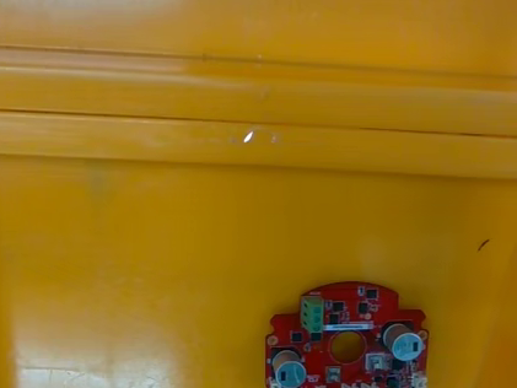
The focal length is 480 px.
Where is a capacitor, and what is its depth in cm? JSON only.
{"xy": [399, 340], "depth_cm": 25.1}
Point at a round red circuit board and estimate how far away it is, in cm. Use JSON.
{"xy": [342, 356], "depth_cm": 27.2}
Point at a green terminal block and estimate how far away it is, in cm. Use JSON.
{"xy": [311, 311], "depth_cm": 25.5}
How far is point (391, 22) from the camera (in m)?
0.215
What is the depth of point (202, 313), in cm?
26.7
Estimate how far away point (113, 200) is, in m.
0.244
